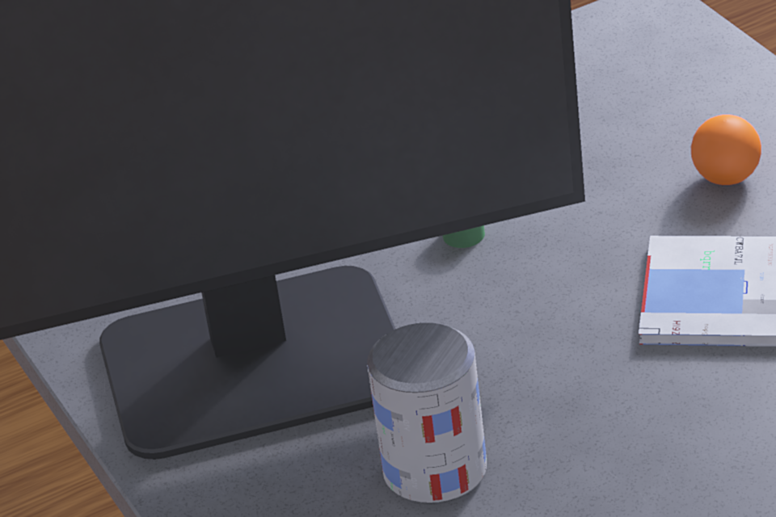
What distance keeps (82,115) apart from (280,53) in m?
0.145

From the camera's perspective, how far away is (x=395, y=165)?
1.804 meters

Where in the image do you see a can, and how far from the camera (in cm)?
(428, 412), 167.9 cm

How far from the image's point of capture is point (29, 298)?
1.791 meters

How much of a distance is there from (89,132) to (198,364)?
0.763 ft

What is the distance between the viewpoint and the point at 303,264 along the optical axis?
183.5 centimetres

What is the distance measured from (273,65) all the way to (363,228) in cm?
16.2

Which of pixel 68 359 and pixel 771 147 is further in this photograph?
pixel 771 147

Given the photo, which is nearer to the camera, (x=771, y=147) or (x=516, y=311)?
(x=516, y=311)

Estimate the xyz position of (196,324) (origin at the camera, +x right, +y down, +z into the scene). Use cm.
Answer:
(-14.9, 5.1, 191.2)

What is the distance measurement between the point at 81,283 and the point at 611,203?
45.6cm

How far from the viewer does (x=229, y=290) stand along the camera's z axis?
6.049 ft

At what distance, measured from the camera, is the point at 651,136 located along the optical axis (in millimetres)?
2068

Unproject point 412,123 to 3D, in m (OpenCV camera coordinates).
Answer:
(0.018, -0.097, 1.787)

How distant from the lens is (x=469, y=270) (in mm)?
1947

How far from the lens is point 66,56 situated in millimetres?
1687

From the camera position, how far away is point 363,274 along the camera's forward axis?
6.368 feet

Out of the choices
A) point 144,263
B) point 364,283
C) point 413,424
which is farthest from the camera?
point 364,283
